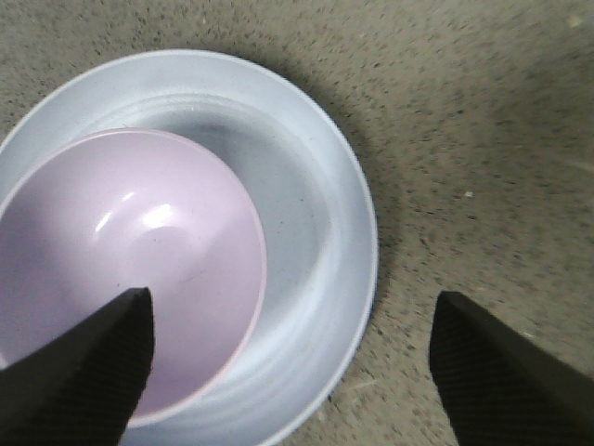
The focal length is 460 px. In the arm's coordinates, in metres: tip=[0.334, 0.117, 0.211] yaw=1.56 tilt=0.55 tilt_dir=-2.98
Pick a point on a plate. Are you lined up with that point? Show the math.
Plate: at (298, 167)
Going straight down, the gripper lands at: (315, 306)
Offset right in the image ≈ -0.010 m
Offset up in the image ≈ 0.077 m
Image right, in the arm's axes = (cos(yaw), sin(yaw)) = (cos(1.56), sin(1.56)) = (0.011, 1.000)
Image up, in the arm's axes = (-sin(yaw), cos(yaw)) = (-1.000, 0.011)
Move = offset right * image right + offset up * image up = -0.010 * (0.011, 1.000) + 0.077 * (-1.000, 0.011) = (-0.077, -0.009) m
New position = tip + move = (0.334, 0.117) + (-0.077, -0.009) = (0.257, 0.108) m
Distance to move = sqrt((-0.077)^2 + (-0.009)^2) = 0.078 m
Lined up (within 0.02 m)? 0.078 >= 0.02, so no
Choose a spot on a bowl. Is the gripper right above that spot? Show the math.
Bowl: at (128, 208)
Going straight down, the gripper lands at: (315, 306)
Offset right in the image ≈ -0.106 m
Offset up in the image ≈ 0.052 m
Image right, in the arm's axes = (cos(yaw), sin(yaw)) = (cos(1.56), sin(1.56)) = (0.011, 1.000)
Image up, in the arm's axes = (-sin(yaw), cos(yaw)) = (-1.000, 0.011)
Move = offset right * image right + offset up * image up = -0.106 * (0.011, 1.000) + 0.052 * (-1.000, 0.011) = (-0.053, -0.105) m
New position = tip + move = (0.334, 0.117) + (-0.053, -0.105) = (0.281, 0.012) m
Distance to move = sqrt((-0.053)^2 + (-0.105)^2) = 0.118 m
Lined up (within 0.02 m)? 0.118 >= 0.02, so no
